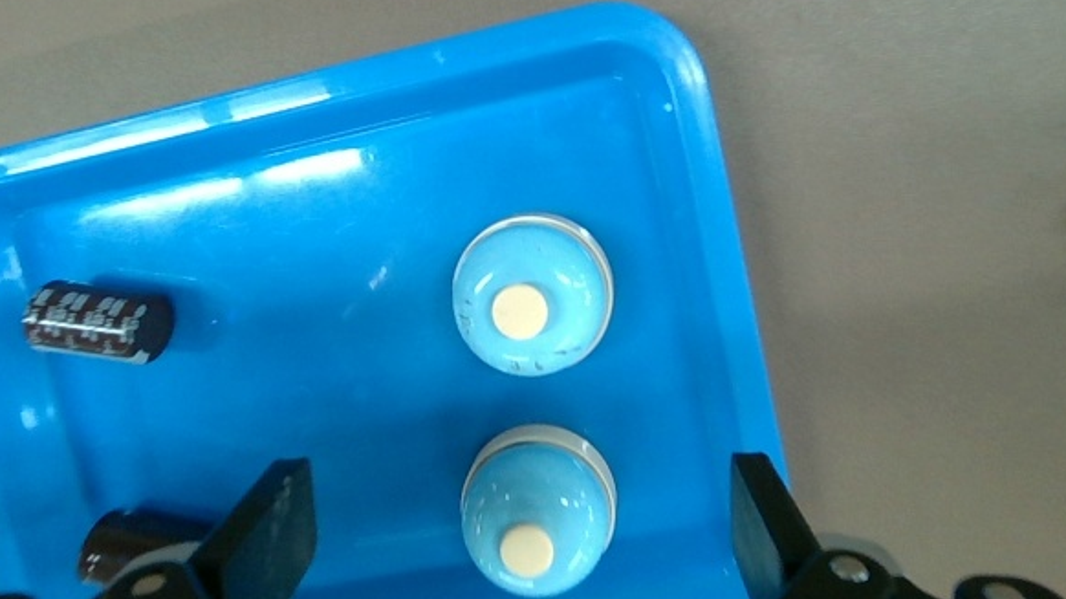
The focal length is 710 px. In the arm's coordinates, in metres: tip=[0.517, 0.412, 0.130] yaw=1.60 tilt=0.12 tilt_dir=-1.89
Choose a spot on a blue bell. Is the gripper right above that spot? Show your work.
Blue bell: at (535, 502)
Spot straight below the gripper: (567, 354)
Offset right in the picture: about -0.013 m
Offset up in the picture: about -0.058 m
Picture right, in the arm's axes = (cos(yaw), sin(yaw)) = (cos(1.60), sin(1.60)) = (-0.029, 1.000)
Picture up, in the arm's axes = (-sin(yaw), cos(yaw)) = (-1.000, -0.029)
Move = offset right * picture right + offset up * picture up = -0.013 * (-0.029, 1.000) + (-0.058) * (-1.000, -0.029) = (0.058, -0.011) m
New position = tip + move = (0.517, 0.412) + (0.058, -0.011) = (0.575, 0.401) m
Length of the move = sqrt(0.058^2 + (-0.011)^2) = 0.059 m
Lined up (within 0.02 m)? 0.059 >= 0.02, so no
